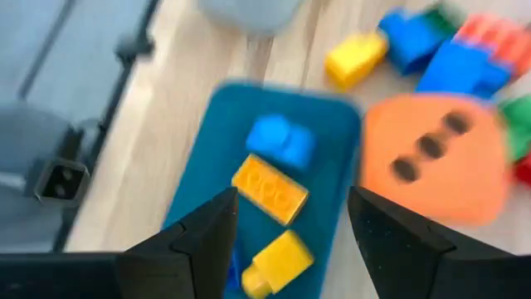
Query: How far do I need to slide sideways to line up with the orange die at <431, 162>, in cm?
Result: 8.9 cm right.
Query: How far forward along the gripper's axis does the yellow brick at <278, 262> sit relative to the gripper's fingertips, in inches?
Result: Something like 2.5 in.
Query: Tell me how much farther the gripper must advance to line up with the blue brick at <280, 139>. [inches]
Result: About 4.3 in.
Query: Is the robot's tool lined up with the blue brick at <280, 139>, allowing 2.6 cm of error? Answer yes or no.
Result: Yes
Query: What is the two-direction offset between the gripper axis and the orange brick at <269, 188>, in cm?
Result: It's 0.9 cm left and 5.8 cm down in the gripper's frame.
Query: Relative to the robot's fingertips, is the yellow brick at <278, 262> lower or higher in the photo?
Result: In the photo, the yellow brick at <278, 262> appears lower than the robot's fingertips.
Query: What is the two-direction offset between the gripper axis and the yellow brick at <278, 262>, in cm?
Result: Shift 0.2 cm left and 9.3 cm down.
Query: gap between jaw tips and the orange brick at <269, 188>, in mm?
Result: The orange brick at <269, 188> is 127 mm away.
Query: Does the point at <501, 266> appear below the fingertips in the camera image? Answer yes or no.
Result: Yes.
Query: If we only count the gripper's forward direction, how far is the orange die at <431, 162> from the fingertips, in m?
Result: That'd be 0.053 m.
